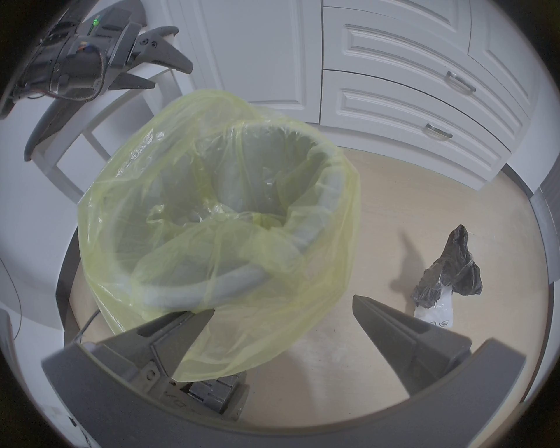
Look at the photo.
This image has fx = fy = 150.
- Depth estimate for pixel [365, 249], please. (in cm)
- Roughly 31.7 centimetres from the viewpoint.
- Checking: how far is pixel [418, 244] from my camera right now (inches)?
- Estimated at 11.9 inches.
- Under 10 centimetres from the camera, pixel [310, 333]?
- Nope
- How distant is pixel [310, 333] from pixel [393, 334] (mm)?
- My estimate is 255 millimetres.
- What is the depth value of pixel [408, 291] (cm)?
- Roughly 25.6 centimetres.
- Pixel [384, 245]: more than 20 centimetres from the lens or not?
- Yep
